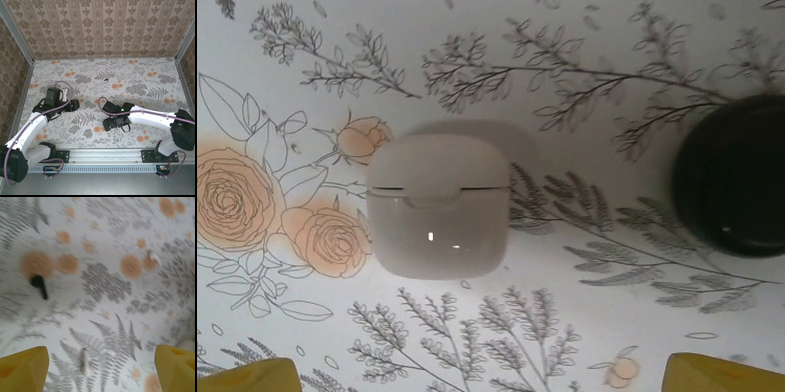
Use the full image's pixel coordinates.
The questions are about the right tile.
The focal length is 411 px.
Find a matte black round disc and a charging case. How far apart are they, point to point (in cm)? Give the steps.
Matte black round disc: pixel (745, 176), depth ~ 11.7 cm
Charging case: pixel (437, 208), depth ~ 12.5 cm
Difference in the image plane ~ 9.0 cm
Depth difference = 12.5 - 11.7 = 0.8 cm
Distance = sqrt(difference in the image plane**2 + depth difference**2) = sqrt(9.0**2 + 0.8**2) = 9.0 cm
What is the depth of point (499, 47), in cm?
13.0
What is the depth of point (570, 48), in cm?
12.9
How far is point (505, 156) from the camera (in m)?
0.14
